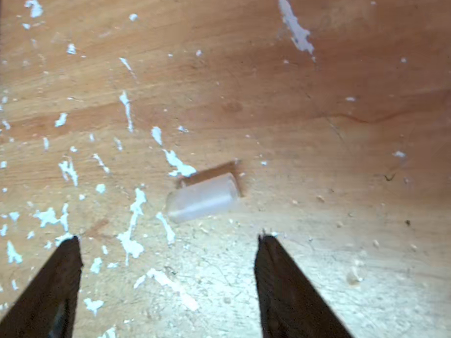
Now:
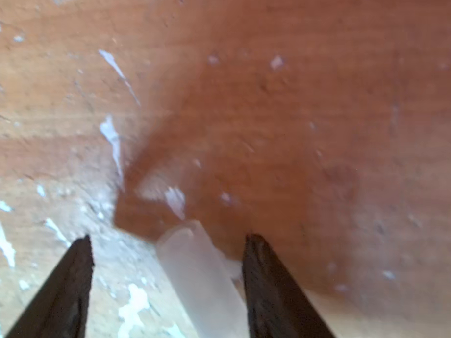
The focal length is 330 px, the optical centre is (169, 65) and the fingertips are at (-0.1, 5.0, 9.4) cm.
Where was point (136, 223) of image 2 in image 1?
[138, 149]
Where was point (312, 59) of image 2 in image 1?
[213, 49]
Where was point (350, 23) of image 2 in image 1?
[228, 29]
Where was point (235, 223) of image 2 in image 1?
[186, 142]
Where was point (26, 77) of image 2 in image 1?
[86, 75]
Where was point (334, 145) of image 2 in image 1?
[228, 92]
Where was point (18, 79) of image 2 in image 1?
[82, 77]
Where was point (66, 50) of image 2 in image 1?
[104, 59]
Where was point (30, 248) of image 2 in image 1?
[85, 173]
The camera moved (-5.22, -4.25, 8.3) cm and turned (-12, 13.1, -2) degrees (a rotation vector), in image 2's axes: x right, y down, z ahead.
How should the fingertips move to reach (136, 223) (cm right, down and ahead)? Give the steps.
In image 1: (138, 149)
Lens distortion: small
Corrected for the turn = (138, 149) rotated by (12, -13.1, 2) degrees = (59, 78)
Shift in y = 78 − 223 = -145 px
Pixels from centre = 78 − 65 = 13 px
Depth = (focal length × move down − pixels from centre × move ahead) ÷ shift = (330 × (-4.25) − 13 × 8.3) ÷ (-145) = (-1402.5 − 107.9) ÷ (-145) = -1510.4 ÷ (-145) = 10.4 cm
Right of the camera ≈ -1.0 cm
Down from the camera ≈ 4.7 cm
Offset = (right, down, depth) − fingertips = (-1.0, 4.7, 10.4) − (-0.1, 5.0, 9.4) = (-0.9, -0.3, 1.0) cm
Between the fingers? maybe
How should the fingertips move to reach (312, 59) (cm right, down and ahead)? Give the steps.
In image 1: (213, 49)
Lens distortion: small
Corrected for the turn = (213, 49) rotated by (12, -13.1, 2) degrees = (139, -22)
Shift in x = 139 − 312 = -173 px
Pixels from centre = 139 − 169 = -30 px
Depth = (focal length × move right − pixels from centre × move ahead) ÷ shift = (330 × (-5.22) − (-30) × 8.3) ÷ (-173) = (-1722.6 − (-249)) ÷ (-173) = -1473.6 ÷ (-173) = 8.5 cm
Right of the camera = (x − centre x) × depth ÷ focal length = (312 − 169) × 8.5 ÷ 330 = 3.7 cm
Down from the camera = (y − centre y) × depth ÷ focal length = (59 − 65) × 8.5 ÷ 330 = -0.2 cm
Offset = (right, down, depth) − fingertips = (3.7, -0.2, 8.5) − (-0.1, 5.0, 9.4) = (3.8, -5.2, -0.9) cm
Between the fingers? no
